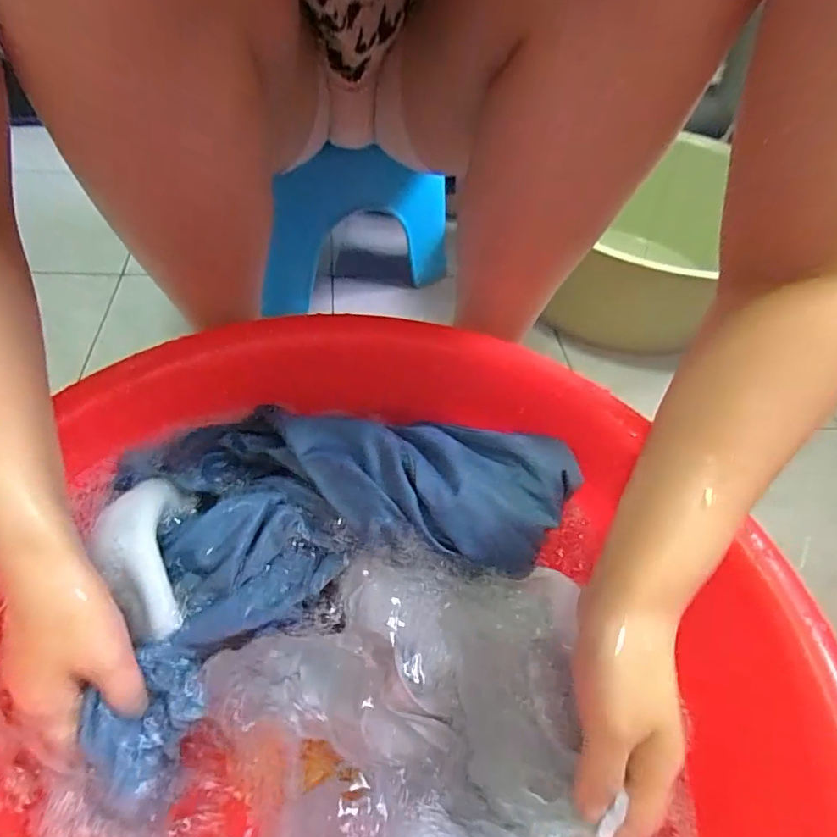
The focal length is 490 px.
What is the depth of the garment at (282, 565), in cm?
36.0
